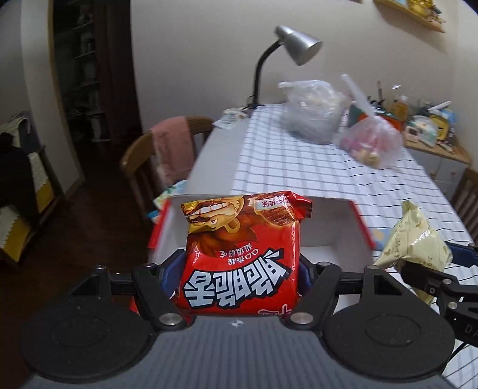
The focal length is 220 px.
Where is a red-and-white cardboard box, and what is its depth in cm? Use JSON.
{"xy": [334, 227], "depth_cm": 34.5}
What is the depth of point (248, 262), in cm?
12.0
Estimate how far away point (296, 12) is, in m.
0.722
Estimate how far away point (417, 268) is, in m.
0.121
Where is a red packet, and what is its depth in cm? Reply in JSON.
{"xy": [242, 254], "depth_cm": 12.3}
